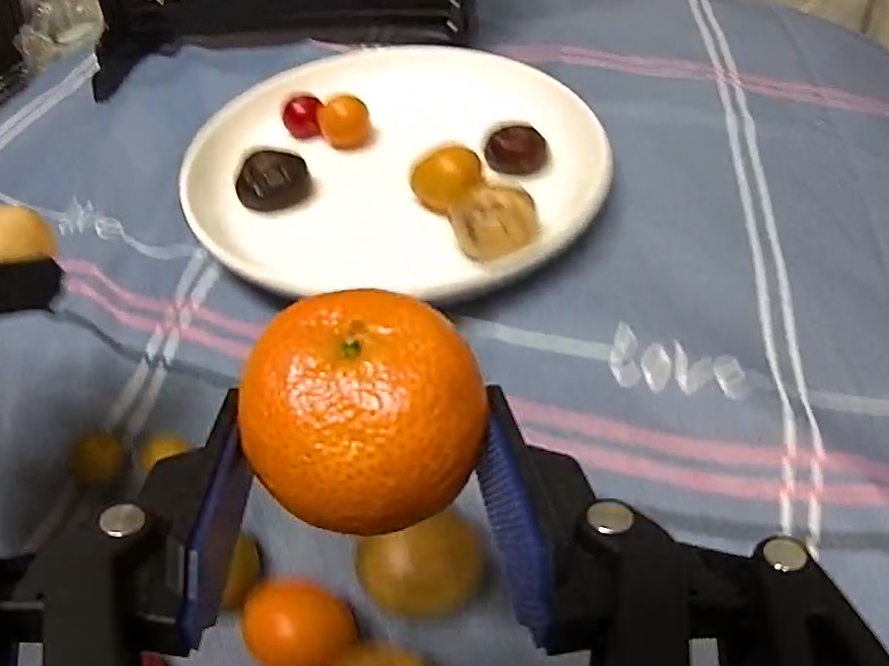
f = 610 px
Input: Edge to edge, how wide is the large round orange at (x=363, y=397)? No need to be exact. Say it as you would aloud.
Output: Four centimetres
Input: Determine the distance from the blue cloth at (x=796, y=330) to the large round orange at (x=363, y=397). No need to be exact. Say it as you would aloud.
Output: Twenty-six centimetres
